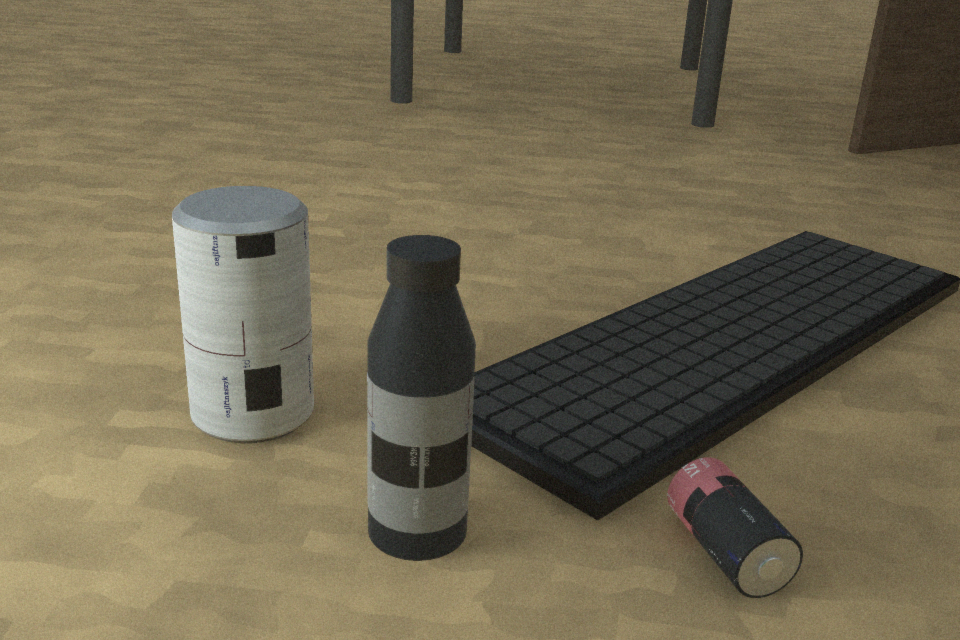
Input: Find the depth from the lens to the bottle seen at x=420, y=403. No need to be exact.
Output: 40 centimeters
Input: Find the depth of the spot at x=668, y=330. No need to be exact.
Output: 62 centimeters
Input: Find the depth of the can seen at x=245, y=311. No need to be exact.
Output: 48 centimeters
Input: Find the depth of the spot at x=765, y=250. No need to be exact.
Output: 77 centimeters
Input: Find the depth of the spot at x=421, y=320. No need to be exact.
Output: 39 centimeters
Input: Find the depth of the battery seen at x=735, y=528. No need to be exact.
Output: 42 centimeters
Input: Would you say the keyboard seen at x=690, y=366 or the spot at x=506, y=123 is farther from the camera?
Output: The spot at x=506, y=123
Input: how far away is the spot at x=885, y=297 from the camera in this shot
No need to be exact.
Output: 69 centimeters
